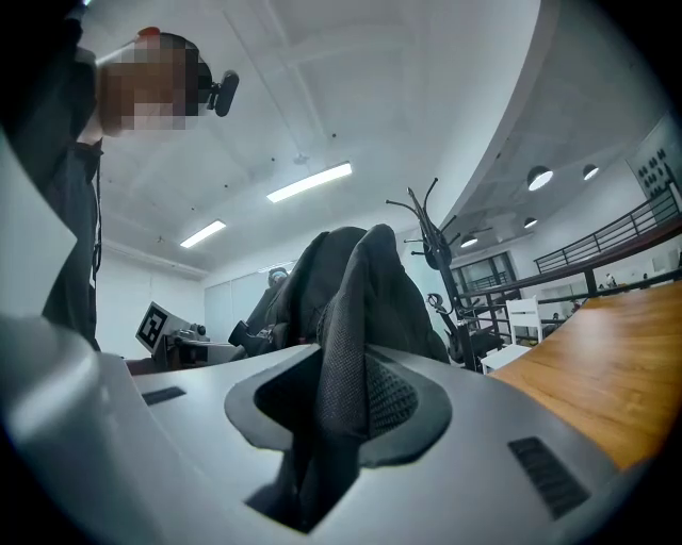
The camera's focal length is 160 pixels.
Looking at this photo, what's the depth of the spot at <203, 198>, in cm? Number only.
235.1

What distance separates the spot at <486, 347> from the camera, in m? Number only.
1.130

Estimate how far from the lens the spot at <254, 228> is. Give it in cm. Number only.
324.3

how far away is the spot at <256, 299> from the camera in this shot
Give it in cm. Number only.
294.0

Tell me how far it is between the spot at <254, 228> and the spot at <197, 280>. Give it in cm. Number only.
216.3

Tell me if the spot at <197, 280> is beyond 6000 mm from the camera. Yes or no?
no

